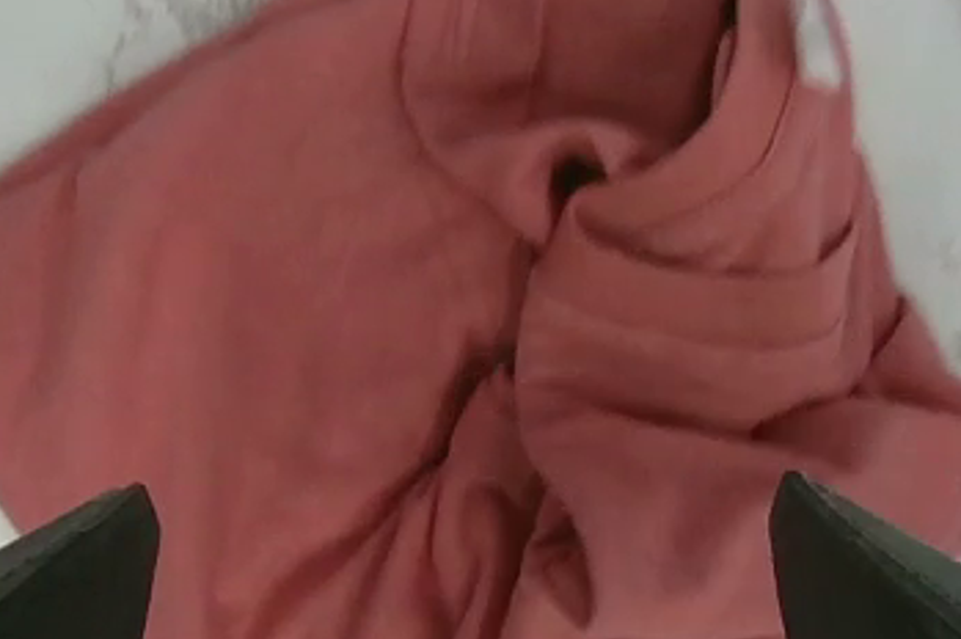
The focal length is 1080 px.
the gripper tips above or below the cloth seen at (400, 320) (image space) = below
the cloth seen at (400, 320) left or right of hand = left
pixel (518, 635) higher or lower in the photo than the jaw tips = lower
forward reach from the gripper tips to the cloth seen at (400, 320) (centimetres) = 11.1
